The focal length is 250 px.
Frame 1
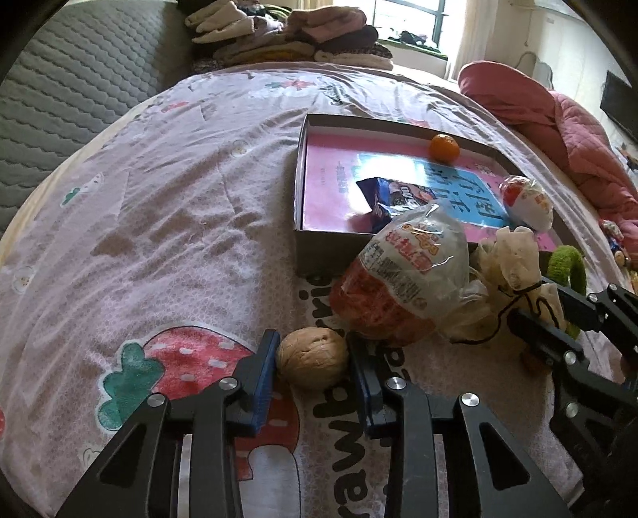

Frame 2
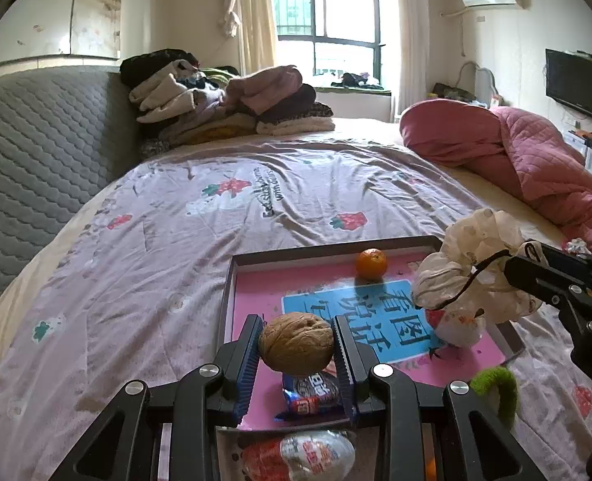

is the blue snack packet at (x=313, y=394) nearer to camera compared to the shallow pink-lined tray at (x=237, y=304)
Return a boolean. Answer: True
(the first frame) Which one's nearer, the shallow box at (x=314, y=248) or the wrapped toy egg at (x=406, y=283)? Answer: wrapped toy egg
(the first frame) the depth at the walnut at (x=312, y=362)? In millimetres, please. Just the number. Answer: 95
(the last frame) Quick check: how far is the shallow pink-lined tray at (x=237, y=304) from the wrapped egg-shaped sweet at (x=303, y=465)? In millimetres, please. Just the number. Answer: 205
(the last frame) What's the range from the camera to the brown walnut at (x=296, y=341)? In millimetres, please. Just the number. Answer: 94
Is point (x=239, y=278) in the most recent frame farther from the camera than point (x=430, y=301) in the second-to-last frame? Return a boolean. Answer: True
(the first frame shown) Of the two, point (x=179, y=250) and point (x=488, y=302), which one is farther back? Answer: point (x=179, y=250)
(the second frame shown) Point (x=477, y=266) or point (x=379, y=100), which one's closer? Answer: point (x=477, y=266)
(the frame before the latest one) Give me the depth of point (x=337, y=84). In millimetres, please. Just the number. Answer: 453
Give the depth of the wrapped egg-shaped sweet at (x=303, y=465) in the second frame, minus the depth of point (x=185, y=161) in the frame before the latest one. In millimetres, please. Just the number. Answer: -118
